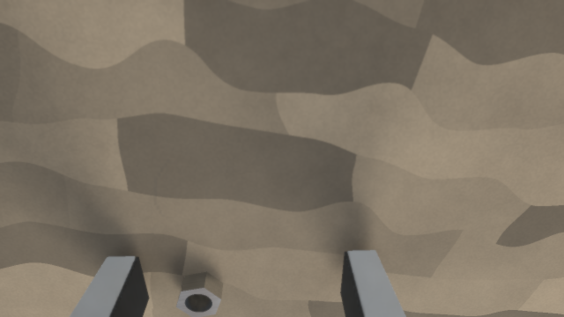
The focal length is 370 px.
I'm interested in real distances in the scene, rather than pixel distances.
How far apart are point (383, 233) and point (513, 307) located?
0.065 metres

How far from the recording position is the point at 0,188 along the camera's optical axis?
102 millimetres

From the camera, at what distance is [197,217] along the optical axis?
0.110 m

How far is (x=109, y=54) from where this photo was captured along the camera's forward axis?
0.086 m

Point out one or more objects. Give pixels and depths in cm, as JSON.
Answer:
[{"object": "nut", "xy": [200, 301], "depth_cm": 12.4}]

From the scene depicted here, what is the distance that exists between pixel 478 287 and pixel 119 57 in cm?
13.4

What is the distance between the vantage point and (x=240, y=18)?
0.272ft

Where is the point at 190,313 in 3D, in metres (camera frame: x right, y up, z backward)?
(-0.029, -0.050, -0.121)

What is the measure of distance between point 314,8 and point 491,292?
0.382ft

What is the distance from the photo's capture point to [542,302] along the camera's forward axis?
136 mm

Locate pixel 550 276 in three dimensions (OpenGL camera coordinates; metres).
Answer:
(0.093, -0.041, -0.130)

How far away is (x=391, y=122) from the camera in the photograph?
0.098 m

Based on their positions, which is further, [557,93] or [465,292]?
[465,292]

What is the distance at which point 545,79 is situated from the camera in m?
0.093

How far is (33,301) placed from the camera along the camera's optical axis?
0.409 feet

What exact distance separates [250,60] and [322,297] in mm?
86
